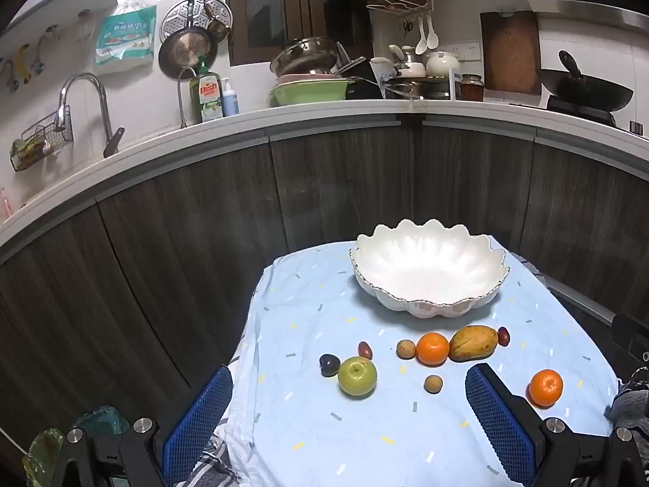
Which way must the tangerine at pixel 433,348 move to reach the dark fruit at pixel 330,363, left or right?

Left.

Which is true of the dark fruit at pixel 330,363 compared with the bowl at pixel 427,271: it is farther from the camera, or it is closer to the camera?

Closer.

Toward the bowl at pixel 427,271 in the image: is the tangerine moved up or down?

Up.

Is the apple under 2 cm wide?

No.

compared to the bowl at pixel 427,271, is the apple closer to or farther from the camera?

Closer.

